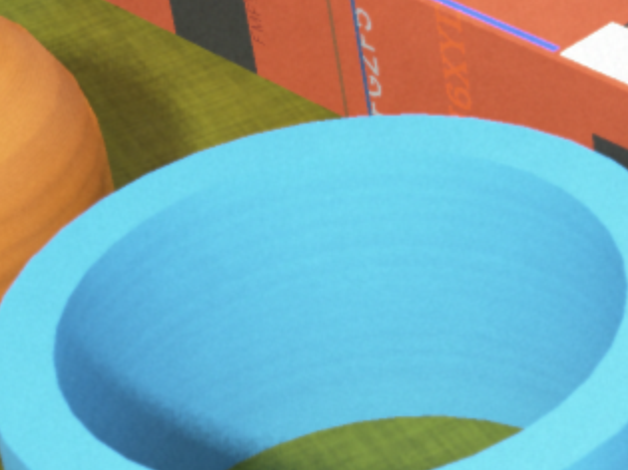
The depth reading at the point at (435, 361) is 42.6 cm.
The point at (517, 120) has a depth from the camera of 46.4 cm.
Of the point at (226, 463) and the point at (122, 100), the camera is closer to the point at (226, 463).
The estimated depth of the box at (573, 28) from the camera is 45.3 cm.
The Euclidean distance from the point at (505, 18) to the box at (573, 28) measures 1.2 cm.
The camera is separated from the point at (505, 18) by 45.9 cm.
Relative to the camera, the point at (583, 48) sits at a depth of 44.8 cm.
